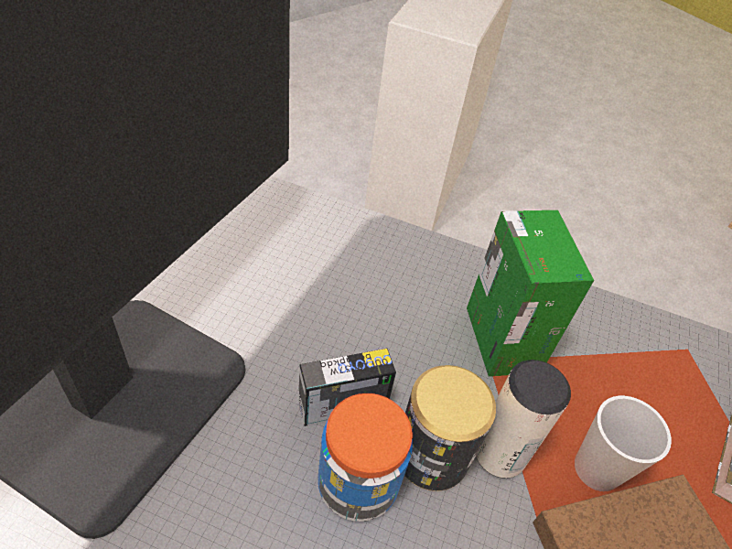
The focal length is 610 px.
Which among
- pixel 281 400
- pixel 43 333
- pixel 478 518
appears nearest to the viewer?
pixel 43 333

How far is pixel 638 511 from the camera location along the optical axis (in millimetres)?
554

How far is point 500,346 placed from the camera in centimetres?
63.1

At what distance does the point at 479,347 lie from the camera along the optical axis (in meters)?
0.692

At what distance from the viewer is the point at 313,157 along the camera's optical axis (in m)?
2.268

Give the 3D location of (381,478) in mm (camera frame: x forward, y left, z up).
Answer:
(490, -12, -164)

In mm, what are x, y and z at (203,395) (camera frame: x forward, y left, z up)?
(610, 163, -122)

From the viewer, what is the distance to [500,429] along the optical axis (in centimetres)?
54.2

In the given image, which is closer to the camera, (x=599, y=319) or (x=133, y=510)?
(x=133, y=510)

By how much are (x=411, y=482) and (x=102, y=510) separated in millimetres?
278

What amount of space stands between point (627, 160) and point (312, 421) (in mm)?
2243

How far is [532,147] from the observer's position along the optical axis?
8.045ft

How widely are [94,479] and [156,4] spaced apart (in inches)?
15.85

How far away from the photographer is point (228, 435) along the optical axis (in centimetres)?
59.5

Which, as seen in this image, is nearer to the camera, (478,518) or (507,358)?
(478,518)

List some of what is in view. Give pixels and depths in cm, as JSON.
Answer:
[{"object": "cup", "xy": [628, 435], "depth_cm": 59.1}, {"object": "jar", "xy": [363, 457], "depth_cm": 48.3}, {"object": "box", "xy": [342, 382], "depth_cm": 56.6}]

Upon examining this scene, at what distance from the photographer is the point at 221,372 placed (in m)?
0.630

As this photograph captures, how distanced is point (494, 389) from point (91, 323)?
408 millimetres
